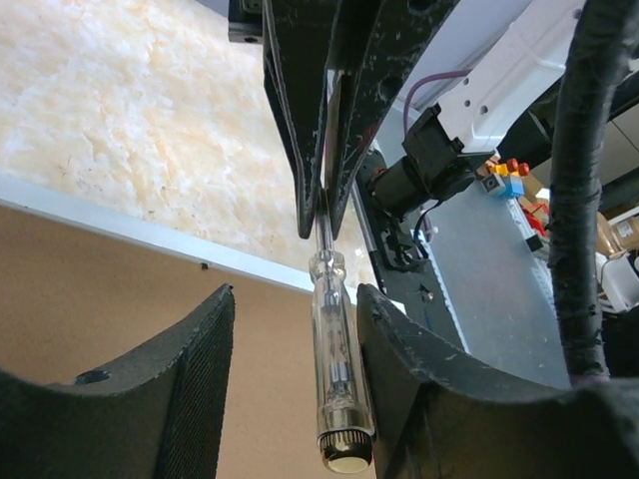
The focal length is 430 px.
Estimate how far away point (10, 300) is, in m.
0.225
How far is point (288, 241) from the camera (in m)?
0.422
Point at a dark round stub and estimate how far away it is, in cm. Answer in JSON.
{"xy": [343, 444], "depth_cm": 9.9}
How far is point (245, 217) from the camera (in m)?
0.401
